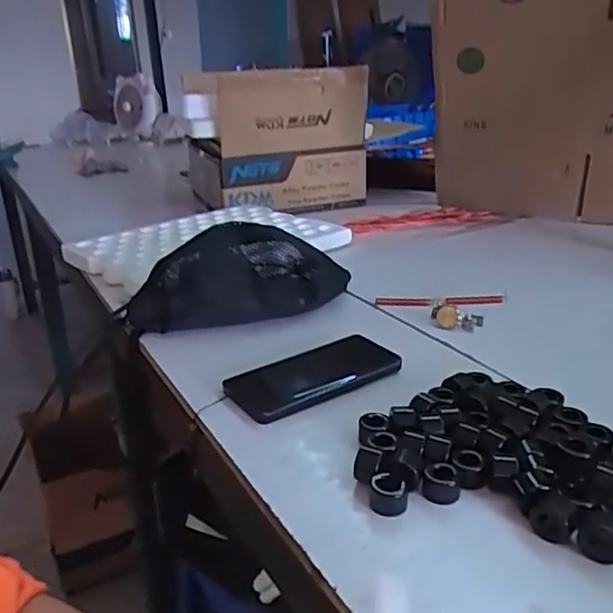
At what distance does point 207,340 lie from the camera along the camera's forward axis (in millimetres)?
668

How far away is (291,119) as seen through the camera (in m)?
1.268

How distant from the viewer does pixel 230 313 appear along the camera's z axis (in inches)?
27.04

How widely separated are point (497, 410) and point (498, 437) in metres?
0.043

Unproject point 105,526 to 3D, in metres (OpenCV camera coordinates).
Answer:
(-0.398, 0.436, 1.193)

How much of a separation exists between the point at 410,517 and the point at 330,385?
0.585 ft

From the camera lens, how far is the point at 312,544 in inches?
15.31

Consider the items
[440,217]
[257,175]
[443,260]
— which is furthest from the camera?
[257,175]

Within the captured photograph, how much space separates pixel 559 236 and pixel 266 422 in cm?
71.4

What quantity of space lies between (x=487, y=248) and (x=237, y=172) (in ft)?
1.751

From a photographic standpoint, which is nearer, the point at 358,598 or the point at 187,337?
the point at 358,598

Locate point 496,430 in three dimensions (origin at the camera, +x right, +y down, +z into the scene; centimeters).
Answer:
(14.5, 9.5, 46.1)

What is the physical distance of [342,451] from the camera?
481 millimetres

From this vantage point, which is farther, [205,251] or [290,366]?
[205,251]

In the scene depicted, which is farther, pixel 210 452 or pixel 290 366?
pixel 290 366

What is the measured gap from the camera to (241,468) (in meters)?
0.461

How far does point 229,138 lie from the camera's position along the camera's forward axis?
3.988ft

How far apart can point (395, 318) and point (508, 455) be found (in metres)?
0.314

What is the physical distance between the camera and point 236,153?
122.2cm

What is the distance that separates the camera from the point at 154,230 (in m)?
1.076

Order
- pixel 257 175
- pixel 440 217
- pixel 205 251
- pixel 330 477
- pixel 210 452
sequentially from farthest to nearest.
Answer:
pixel 257 175
pixel 440 217
pixel 205 251
pixel 210 452
pixel 330 477

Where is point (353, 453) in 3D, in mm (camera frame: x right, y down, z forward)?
(37, 117, 478)

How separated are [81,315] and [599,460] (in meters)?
1.570
